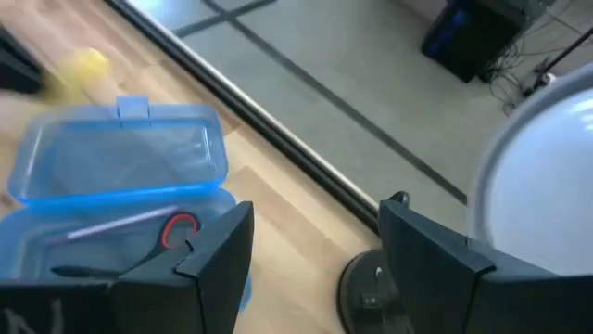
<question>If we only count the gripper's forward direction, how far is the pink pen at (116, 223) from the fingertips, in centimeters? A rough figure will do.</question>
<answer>Estimated 19cm.</answer>
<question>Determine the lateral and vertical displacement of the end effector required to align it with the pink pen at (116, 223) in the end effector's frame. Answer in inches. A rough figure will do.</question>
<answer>The gripper should go 8in left and 5in down.</answer>
